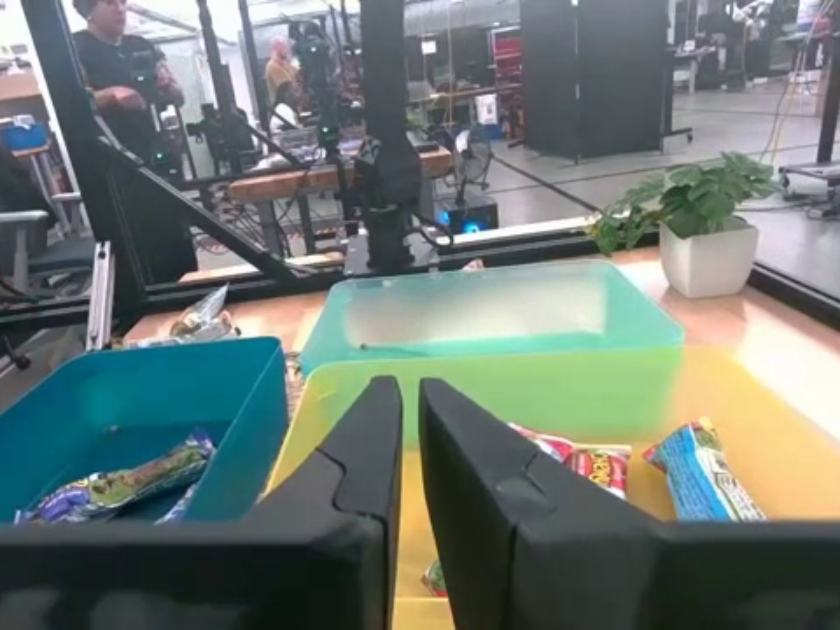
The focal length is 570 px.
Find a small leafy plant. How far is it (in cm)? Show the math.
Pixel: (688, 198)
Edge pixels: (670, 168), (690, 235)
Apparent size = sqrt((690 - 670)^2 + (235 - 168)^2) = 70 px
Actual size: about 6.6 cm
Distance from the camera = focal length * actual size / apparent size = 570 * 6.6 / 70 = 53.7 cm
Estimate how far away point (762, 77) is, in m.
3.895
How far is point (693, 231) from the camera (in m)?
0.531
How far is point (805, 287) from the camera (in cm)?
50.4
